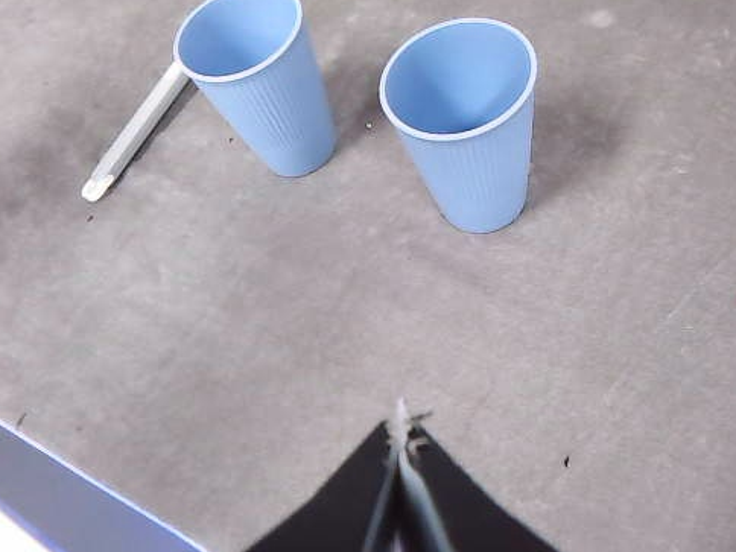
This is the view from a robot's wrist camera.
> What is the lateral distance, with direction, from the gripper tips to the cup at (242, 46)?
10.3 cm to the left
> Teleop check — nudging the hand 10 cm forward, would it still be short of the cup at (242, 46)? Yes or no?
Yes
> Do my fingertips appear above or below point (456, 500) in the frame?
Above
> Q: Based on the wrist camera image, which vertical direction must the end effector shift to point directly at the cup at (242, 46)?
Up
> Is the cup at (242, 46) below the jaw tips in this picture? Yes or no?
No
